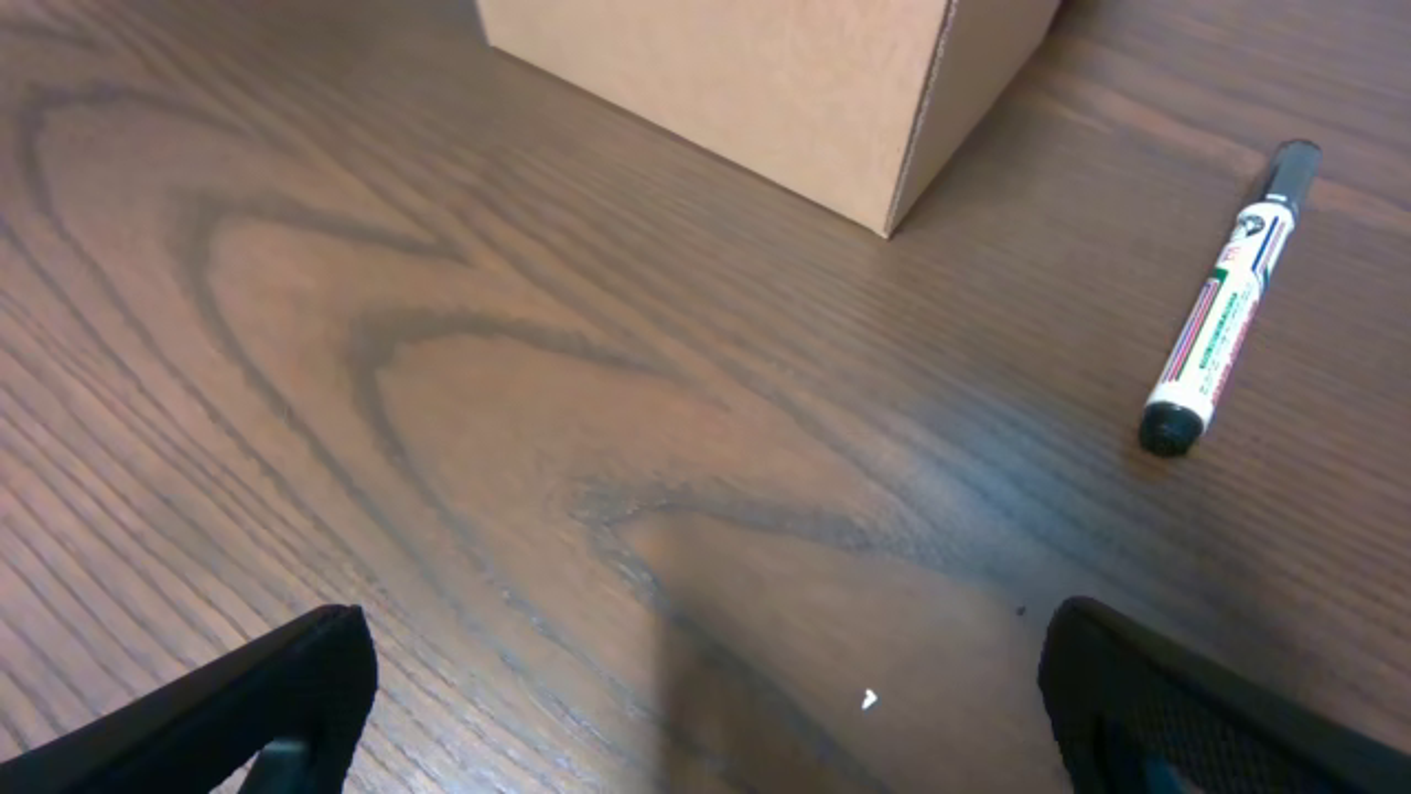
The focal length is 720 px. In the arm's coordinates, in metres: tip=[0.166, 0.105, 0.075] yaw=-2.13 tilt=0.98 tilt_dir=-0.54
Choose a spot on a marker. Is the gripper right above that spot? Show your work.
Marker: at (1178, 415)
Spot straight below the gripper: (711, 733)
Gap right in the picture ≈ 0.126 m
Gap up in the picture ≈ 0.075 m
Picture right, in the arm's axes = (cos(yaw), sin(yaw)) = (cos(-2.13), sin(-2.13)) = (-0.531, -0.848)
Picture up, in the arm's axes = (-sin(yaw), cos(yaw)) = (0.848, -0.531)
Move = gap right × picture right + gap up × picture up = 0.126 × (-0.531, -0.848) + 0.075 × (0.848, -0.531) = (-0.003, -0.147) m
New position = tip + move = (0.166, 0.105) + (-0.003, -0.147) = (0.163, -0.042) m
Length of the move = √((-0.003)² + (-0.147)²) = 0.147 m
Lined up (within 0.02 m)? 0.147 ≥ 0.02, so no
